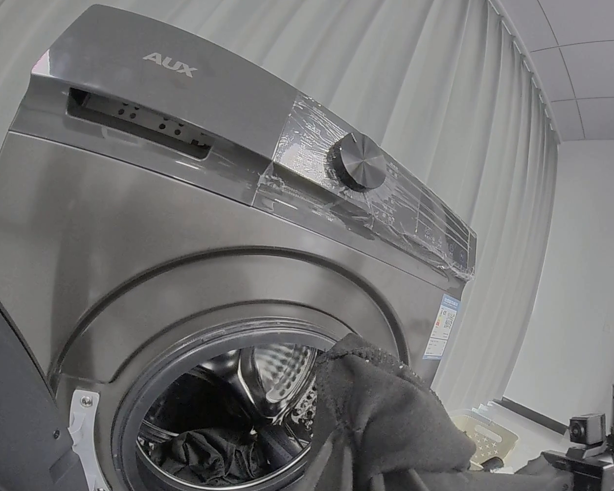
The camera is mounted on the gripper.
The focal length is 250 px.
point <204, 444> vs point <286, 99> nearer: Point <286, 99>
point <511, 124> distance to camera: 128.2 cm
far object point <138, 359> vs point <571, 237>: Point <571, 237>
measured distance point <571, 237> to point <511, 124>: 139.8 cm
real distance point <286, 99> to point <124, 251>: 17.9 cm
